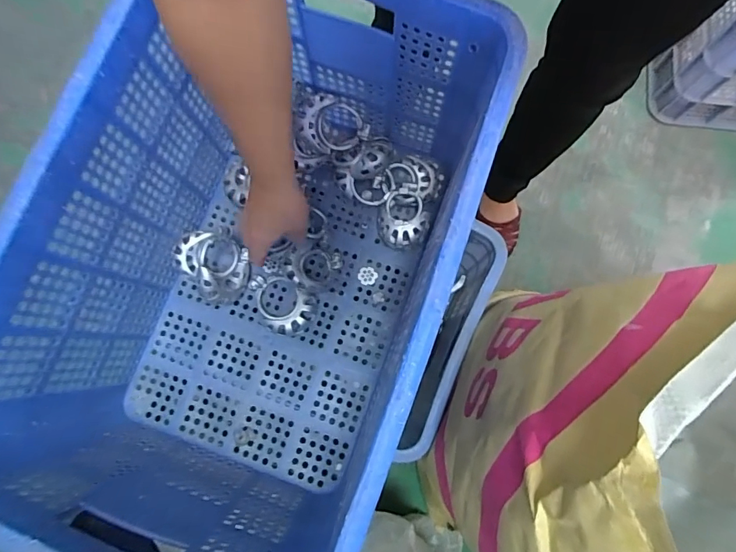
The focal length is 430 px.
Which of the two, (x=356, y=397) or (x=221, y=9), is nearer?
(x=221, y=9)

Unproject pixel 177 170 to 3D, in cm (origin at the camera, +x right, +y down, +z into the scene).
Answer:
(-23.3, -12.9, 52.4)

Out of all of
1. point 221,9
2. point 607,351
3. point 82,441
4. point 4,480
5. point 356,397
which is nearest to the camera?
point 221,9

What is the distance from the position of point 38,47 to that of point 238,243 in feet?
2.88

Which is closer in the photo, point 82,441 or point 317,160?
point 82,441

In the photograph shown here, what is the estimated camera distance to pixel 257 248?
494 millimetres

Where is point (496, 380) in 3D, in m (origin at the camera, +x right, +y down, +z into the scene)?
(0.127, 0.103, 0.422)

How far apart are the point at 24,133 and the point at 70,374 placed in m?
0.81

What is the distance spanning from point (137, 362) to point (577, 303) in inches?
21.93

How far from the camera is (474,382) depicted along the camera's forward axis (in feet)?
1.60

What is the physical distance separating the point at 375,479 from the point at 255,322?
35.8 cm

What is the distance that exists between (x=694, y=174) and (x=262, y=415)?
3.391ft

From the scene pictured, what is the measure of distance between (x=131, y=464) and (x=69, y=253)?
0.24 metres

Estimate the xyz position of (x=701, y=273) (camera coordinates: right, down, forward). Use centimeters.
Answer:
(26.5, -0.2, 34.0)

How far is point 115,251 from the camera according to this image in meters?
0.47

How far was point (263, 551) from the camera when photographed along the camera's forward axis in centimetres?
38.4

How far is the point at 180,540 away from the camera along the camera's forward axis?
0.37 m

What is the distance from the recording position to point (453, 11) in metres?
0.38

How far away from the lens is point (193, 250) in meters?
0.59

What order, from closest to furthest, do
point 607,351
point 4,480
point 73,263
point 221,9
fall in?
point 221,9, point 607,351, point 4,480, point 73,263

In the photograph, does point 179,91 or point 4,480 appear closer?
point 4,480

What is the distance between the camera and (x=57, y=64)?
3.451 ft

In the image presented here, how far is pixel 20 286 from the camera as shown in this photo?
366 millimetres
